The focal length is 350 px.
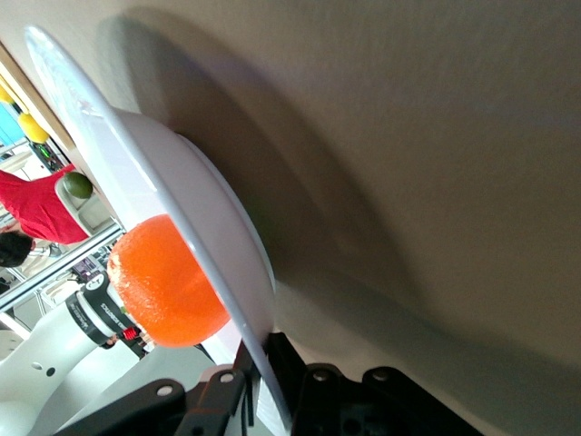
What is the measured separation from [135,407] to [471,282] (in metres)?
0.098

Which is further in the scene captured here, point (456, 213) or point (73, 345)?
point (73, 345)

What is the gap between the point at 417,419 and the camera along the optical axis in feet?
0.305

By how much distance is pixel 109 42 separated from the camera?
0.172 metres

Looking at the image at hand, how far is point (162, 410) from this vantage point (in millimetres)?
102

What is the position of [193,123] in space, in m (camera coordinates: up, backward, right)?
(0.042, -0.152, -0.043)

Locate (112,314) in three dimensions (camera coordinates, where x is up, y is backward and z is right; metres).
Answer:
(-0.178, -0.651, -0.337)

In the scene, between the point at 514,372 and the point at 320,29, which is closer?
the point at 320,29

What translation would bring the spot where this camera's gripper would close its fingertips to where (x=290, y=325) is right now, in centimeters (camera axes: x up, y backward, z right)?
(-1.2, -7.4, 1.0)

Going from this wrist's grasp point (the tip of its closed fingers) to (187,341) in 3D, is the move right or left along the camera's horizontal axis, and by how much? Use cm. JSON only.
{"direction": "left", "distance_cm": 3.8}

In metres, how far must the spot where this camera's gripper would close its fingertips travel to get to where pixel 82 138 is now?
0.154

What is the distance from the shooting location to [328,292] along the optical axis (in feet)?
0.508

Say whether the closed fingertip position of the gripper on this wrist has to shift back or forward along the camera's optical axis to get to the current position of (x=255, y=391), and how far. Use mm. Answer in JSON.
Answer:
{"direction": "back", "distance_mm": 28}

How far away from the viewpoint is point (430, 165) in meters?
0.073

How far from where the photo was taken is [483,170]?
0.212ft

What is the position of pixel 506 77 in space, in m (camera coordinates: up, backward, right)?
(0.021, -0.052, 0.032)

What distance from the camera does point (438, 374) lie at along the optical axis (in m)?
0.126

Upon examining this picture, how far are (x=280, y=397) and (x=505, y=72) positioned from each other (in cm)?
10.1

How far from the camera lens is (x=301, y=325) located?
0.715ft

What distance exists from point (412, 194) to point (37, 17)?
0.999ft

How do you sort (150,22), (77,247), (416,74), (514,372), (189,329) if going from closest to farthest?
(416,74) → (514,372) → (150,22) → (189,329) → (77,247)

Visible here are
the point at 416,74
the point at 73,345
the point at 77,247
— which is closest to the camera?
the point at 416,74

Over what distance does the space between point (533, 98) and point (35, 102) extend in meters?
0.682

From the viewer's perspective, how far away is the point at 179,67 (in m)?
0.132

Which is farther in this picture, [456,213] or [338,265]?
[338,265]

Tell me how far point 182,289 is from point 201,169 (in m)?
0.062

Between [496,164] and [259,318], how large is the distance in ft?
0.310
